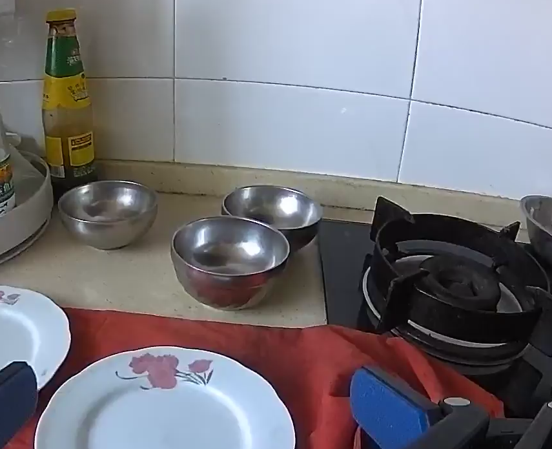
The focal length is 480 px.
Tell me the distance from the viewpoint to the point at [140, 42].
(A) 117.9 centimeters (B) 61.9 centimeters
B
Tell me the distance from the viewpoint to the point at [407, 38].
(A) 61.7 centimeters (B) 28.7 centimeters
A
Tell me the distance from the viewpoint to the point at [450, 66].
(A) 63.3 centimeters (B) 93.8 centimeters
A
